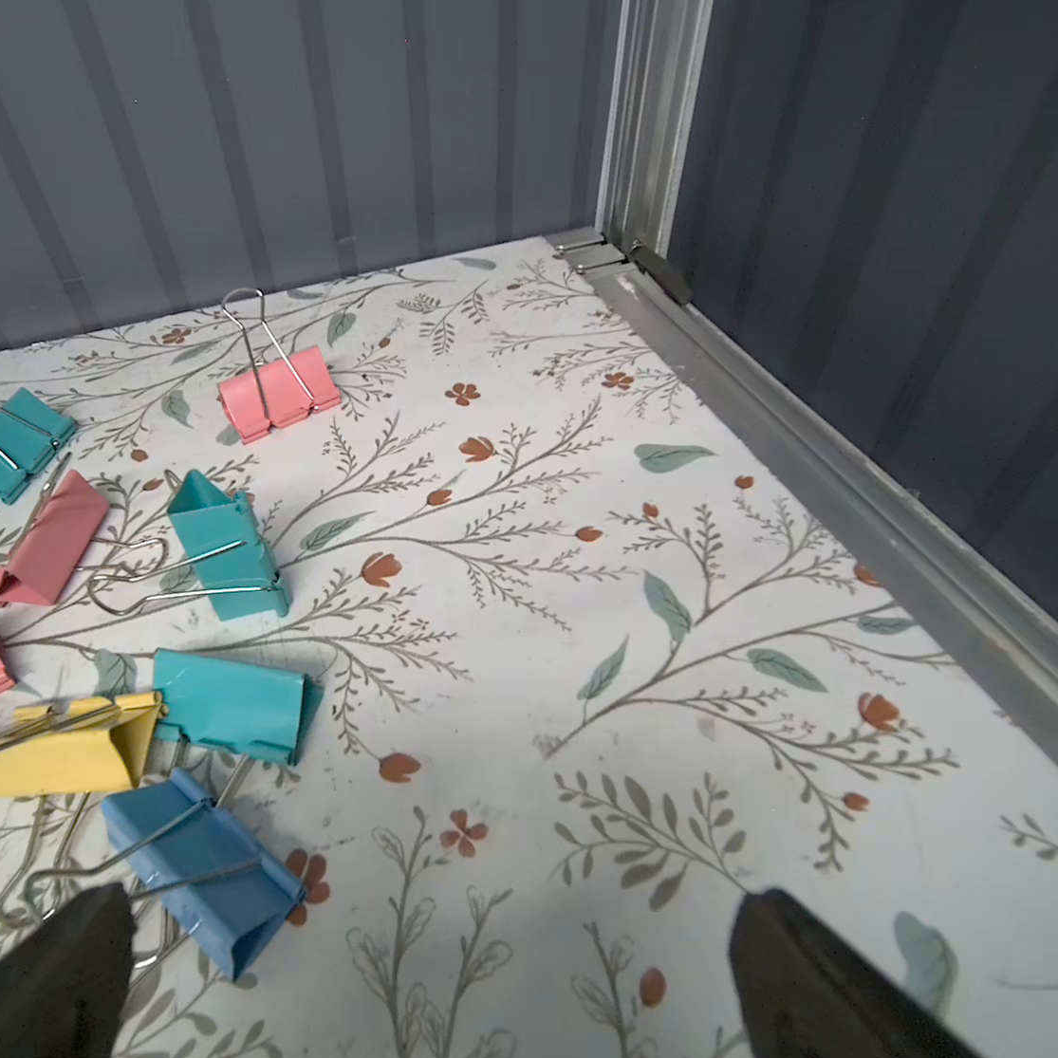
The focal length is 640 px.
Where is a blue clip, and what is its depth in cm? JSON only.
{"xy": [234, 907], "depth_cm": 15.7}
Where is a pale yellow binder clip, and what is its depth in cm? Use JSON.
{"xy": [89, 752], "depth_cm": 17.8}
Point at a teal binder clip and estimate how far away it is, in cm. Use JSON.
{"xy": [7, 453], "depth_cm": 28.1}
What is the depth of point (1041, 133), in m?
0.226
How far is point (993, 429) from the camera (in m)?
0.265
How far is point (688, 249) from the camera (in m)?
0.425
